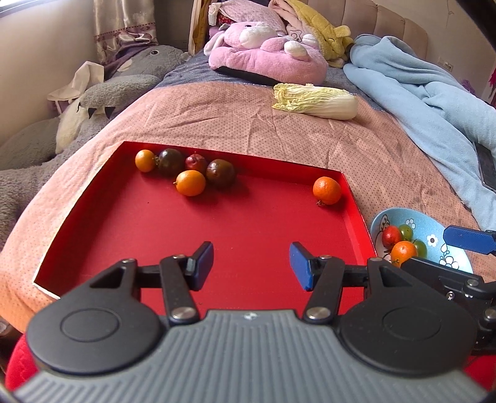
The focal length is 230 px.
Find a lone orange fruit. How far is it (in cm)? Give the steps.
Pixel: (326, 190)
Endpoints: (327, 176), (327, 205)
Apparent size = 205 − 176 = 29 px
True size ≈ 3.9 cm
Distance from the camera = focal length × true size / apparent size = 230 × 3.9 / 29 = 30.9 cm
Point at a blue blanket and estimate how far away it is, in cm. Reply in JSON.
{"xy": [434, 102], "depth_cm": 50.9}
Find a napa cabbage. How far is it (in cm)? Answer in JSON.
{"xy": [316, 101], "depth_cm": 49.0}
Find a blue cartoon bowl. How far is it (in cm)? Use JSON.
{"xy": [434, 229], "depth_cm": 28.8}
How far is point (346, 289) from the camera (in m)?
0.220
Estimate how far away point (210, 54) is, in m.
0.636
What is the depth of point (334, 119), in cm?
51.5
